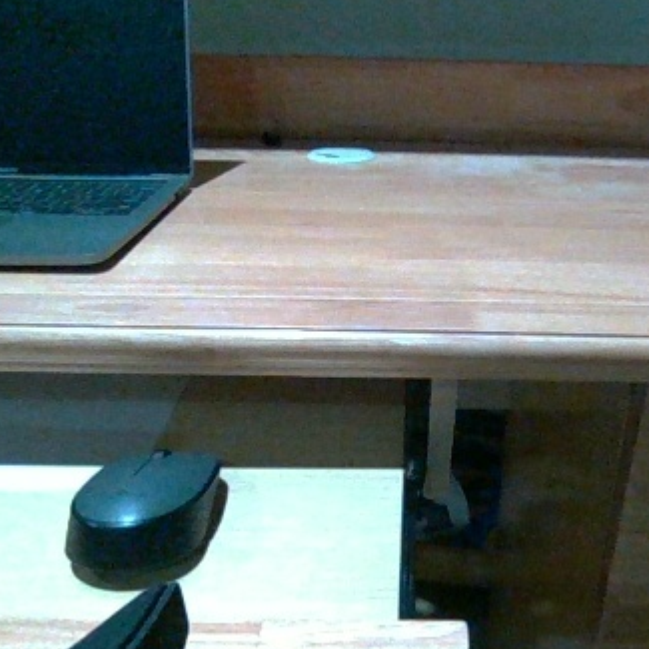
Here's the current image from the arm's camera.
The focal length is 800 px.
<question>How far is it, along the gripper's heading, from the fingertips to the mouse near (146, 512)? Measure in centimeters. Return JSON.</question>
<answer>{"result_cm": 20.2}</answer>
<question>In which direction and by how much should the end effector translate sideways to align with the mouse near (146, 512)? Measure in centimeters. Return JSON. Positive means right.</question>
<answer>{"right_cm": -12.8}</answer>
